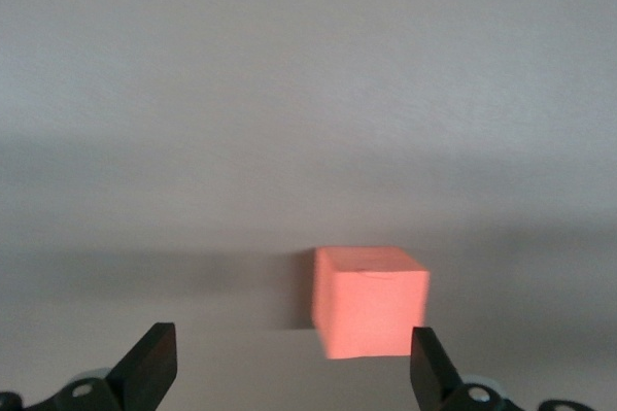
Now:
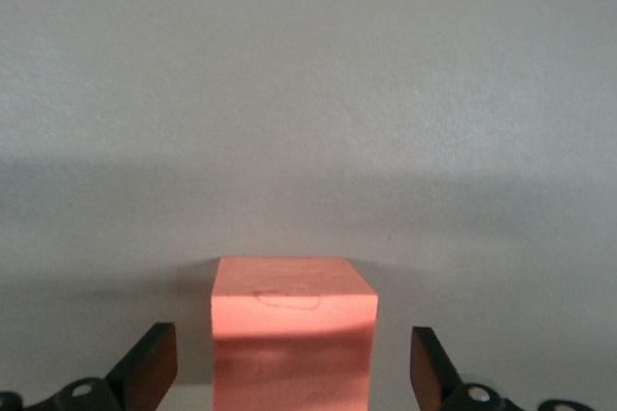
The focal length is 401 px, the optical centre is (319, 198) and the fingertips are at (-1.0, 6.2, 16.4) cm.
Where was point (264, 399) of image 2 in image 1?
[360, 332]
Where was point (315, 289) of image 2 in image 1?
[390, 267]
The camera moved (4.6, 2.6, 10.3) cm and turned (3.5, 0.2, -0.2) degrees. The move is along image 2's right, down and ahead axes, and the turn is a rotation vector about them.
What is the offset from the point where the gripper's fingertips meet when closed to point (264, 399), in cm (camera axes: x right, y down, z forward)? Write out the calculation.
Match in image 1: (360, 332)
Lens distortion: small
Without the rotation = (360, 332) rotated by (-3.5, -0.2, 0.2) degrees = (359, 360)
Parallax in x = 359 - 264 = 95 px
Pixels from centre = 359 - 319 = 40 px
Depth = (focal length * move right - pixels from centre * move ahead) / parallax = (401 * 4.6 - 40 * 10.3) / 95 = (1844.6 - 412) / 95 = 1432.6 / 95 = 15.1 cm
Right of the camera = (x - centre x) * depth / focal length = (264 - 319) * 15.1 / 401 = -2.1 cm
Down from the camera = (y - centre y) * depth / focal length = (399 - 198) * 15.1 / 401 = 7.6 cm
From the fingertips = (right, down, depth) - fingertips = (-2.1, 7.6, 15.1) - (-1.0, 6.2, 16.4) = (-1.1, 1.4, -1.3) cm
If I closed now, would that point be between the fingertips? maybe
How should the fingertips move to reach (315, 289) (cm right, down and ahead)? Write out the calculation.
Match in image 1: (390, 267)
Lens distortion: small
Without the rotation = (390, 267) rotated by (-3.5, -0.2, 0.2) degrees = (389, 293)
Parallax in x = 389 - 315 = 74 px
Pixels from centre = 389 - 319 = 70 px
Depth = (focal length * move right - pixels from centre * move ahead) / parallax = (401 * 4.6 - 70 * 10.3) / 74 = (1844.6 - 721) / 74 = 1123.6 / 74 = 15.2 cm
Right of the camera = (x - centre x) * depth / focal length = (315 - 319) * 15.2 / 401 = -0.2 cm
Down from the camera = (y - centre y) * depth / focal length = (289 - 198) * 15.2 / 401 = 3.4 cm
From the fingertips = (right, down, depth) - fingertips = (-0.2, 3.4, 15.2) - (-1.0, 6.2, 16.4) = (0.8, -2.8, -1.2) cm
If I closed now, would that point be between the fingertips? no
